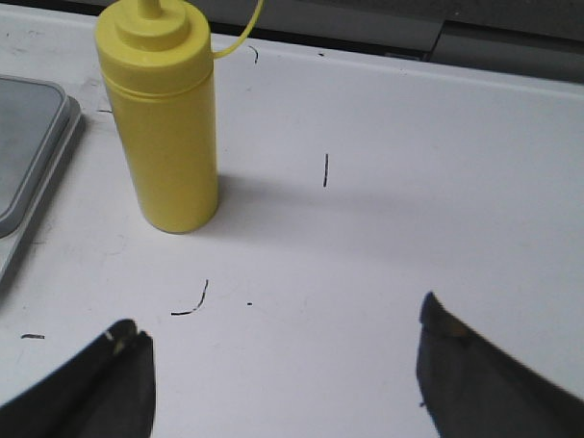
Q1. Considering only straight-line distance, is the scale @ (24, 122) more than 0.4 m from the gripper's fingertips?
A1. no

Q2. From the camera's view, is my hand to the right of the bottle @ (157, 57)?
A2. yes

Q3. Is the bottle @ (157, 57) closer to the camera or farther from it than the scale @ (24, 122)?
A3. closer

